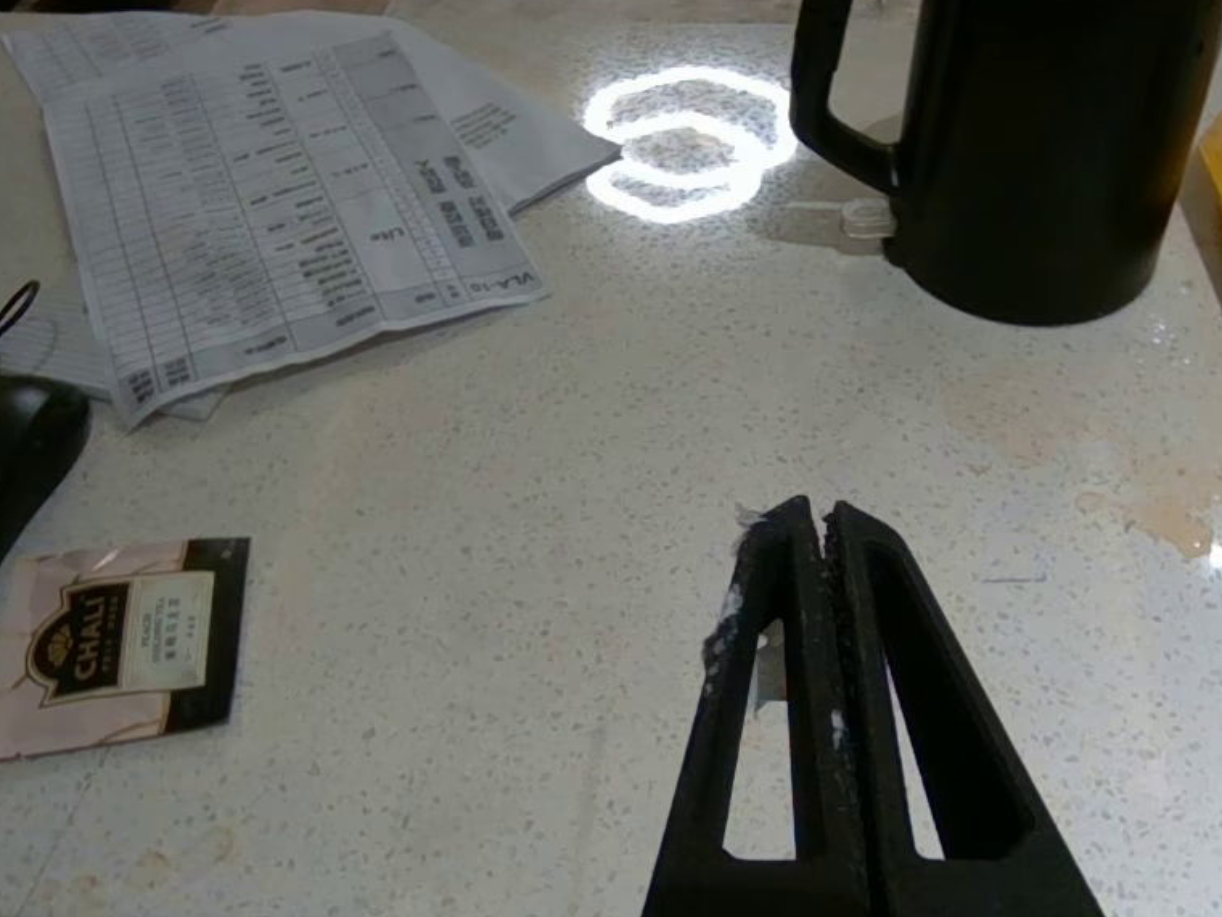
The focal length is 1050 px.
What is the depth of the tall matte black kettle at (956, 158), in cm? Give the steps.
Physical size: about 15.9 cm
Edge pixels: (825, 158), (1185, 158)
Size in the image = 1185 - 825 = 360 px
Depth = focal length * physical size / size in the image = 1050 * 15.9 / 360 = 46.4 cm
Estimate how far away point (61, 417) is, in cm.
44.6
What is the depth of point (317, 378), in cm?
48.3
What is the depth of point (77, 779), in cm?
36.7
